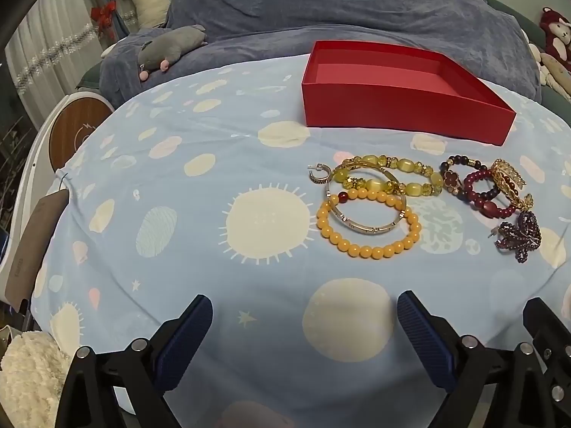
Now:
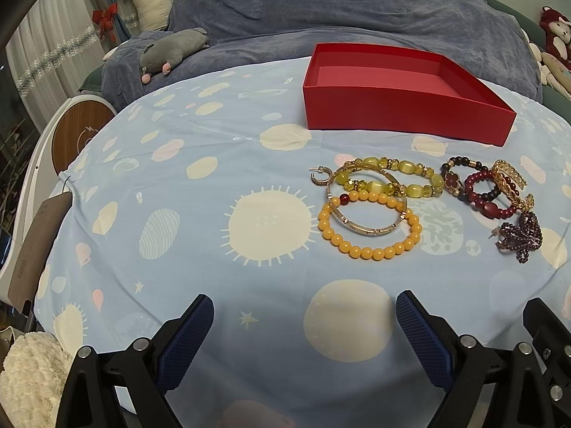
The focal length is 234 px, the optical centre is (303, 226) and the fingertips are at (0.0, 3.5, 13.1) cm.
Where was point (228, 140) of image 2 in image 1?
[226, 137]
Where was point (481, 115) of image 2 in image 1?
[481, 114]
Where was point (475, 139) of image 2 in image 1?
[474, 138]
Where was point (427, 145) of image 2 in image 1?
[427, 144]
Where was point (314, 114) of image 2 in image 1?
[313, 112]
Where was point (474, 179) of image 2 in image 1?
[473, 178]
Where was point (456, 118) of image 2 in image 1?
[456, 117]
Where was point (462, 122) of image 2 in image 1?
[462, 121]
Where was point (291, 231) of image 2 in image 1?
[290, 229]
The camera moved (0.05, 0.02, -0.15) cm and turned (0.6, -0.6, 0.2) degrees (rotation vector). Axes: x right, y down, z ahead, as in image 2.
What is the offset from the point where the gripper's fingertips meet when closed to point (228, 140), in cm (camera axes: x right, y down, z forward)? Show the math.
In image 1: (226, 137)
Lens distortion: small
With the camera's turn undone = (226, 137) rotated by (-0.6, 0.6, -0.2) degrees = (229, 140)
Parallax in x = 229 − 228 = 1 px, too small to triangulate
Depth by eye ≈ 23.2 cm
Right of the camera ≈ -8.1 cm
Down from the camera ≈ -9.3 cm
Offset = (right, down, depth) − fingertips = (-8.1, -9.3, 23.2) − (0.0, 3.5, 13.1) = (-8.1, -12.8, 10.1) cm
Between the fingers? no
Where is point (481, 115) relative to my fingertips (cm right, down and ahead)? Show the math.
In image 1: (481, 114)
Lens distortion: too large to triangulate
Depth by eye ≈ 16.9 cm
Right of the camera ≈ 18.5 cm
Down from the camera ≈ -11.6 cm
Offset = (right, down, depth) − fingertips = (18.5, -11.6, 16.9) − (0.0, 3.5, 13.1) = (18.5, -15.1, 3.8) cm
Between the fingers? no
